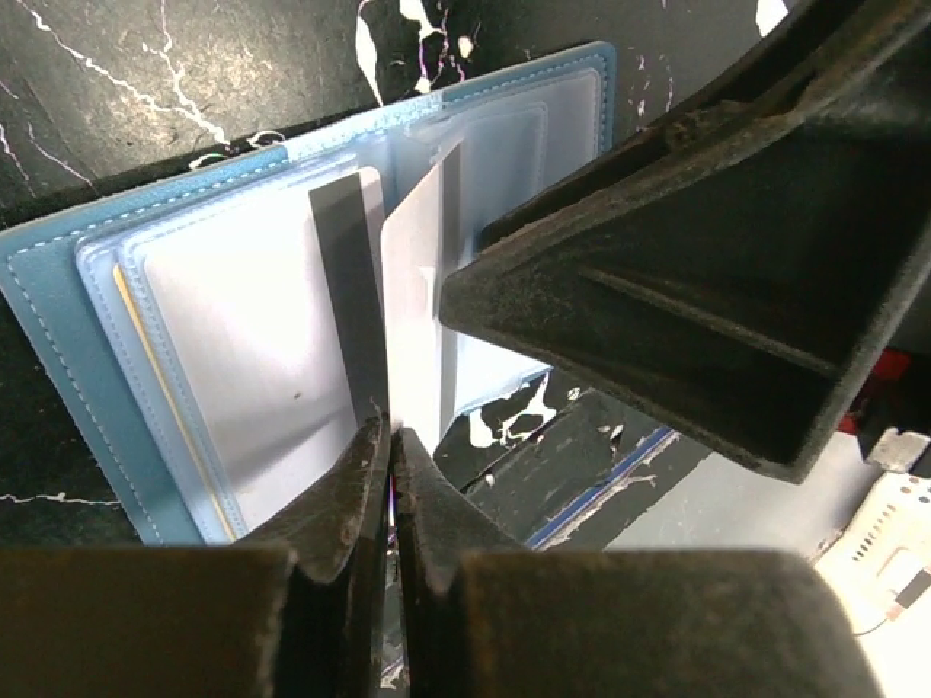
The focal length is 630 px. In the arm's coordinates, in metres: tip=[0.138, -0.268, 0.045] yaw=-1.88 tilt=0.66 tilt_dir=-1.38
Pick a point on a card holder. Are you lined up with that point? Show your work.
Card holder: pixel (41, 293)
Where the gripper would land, going straight down: (340, 383)
Gap right in the image ≈ -0.059 m
Gap up in the image ≈ 0.041 m
Image right, in the arm's axes = (cos(yaw), sin(yaw)) = (cos(-1.88), sin(-1.88)) = (-0.304, -0.953)
Image up, in the arm's axes = (-sin(yaw), cos(yaw)) = (0.953, -0.304)
Move = gap right × image right + gap up × image up = -0.059 × (-0.304, -0.953) + 0.041 × (0.953, -0.304) = (0.057, 0.044) m
Target = tip + move = (0.138, -0.268) + (0.057, 0.044) = (0.195, -0.224) m
Length of the move = √(0.057² + 0.044²) = 0.072 m
Lined up (within 0.02 m)? 0.072 ≥ 0.02, so no
